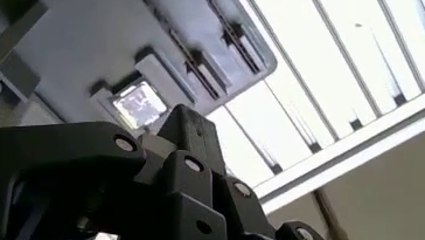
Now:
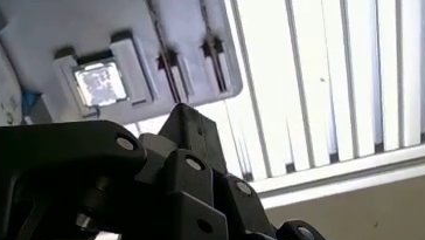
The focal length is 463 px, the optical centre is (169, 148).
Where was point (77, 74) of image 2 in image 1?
[115, 103]
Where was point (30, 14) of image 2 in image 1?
[57, 63]
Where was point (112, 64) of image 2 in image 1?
[144, 83]
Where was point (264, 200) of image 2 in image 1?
[341, 164]
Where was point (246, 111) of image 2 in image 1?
[289, 83]
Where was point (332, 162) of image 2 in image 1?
[399, 104]
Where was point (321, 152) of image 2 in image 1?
[384, 98]
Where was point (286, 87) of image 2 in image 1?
[323, 45]
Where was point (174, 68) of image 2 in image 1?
[201, 66]
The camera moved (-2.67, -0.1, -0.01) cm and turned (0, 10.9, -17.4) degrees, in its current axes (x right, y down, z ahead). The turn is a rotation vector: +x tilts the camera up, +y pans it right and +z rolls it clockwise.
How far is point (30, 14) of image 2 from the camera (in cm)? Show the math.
Same point in image 1: (57, 63)
Lens distortion: small
Corrected for the turn = (57, 63) rotated by (0, -10.9, 17.4) degrees = (-7, 13)
Disparity in x = -7 - 30 = -37 px
Pixels from centre = -7 - 169 = -176 px
Depth = (focal length × move right - pixels from centre × move ahead) / disparity = (463 × (-2.67) - (-176) × (-0.01)) / (-37) = (-1236.21 - 1.76) / (-37) = -1237.97 / (-37) = 33.5 cm
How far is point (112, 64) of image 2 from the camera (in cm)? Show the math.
Same point in image 1: (144, 83)
Lens distortion: small
Corrected for the turn = (144, 83) rotated by (0, -10.9, 17.4) degrees = (76, 63)
Disparity in x = 76 - 112 = -36 px
Pixels from centre = 76 - 169 = -93 px
Depth = (focal length × move right - pixels from centre × move ahead) / disparity = (463 × (-2.67) - (-93) × (-0.01)) / (-36) = (-1236.21 - 0.93) / (-36) = -1237.14 / (-36) = 34.4 cm
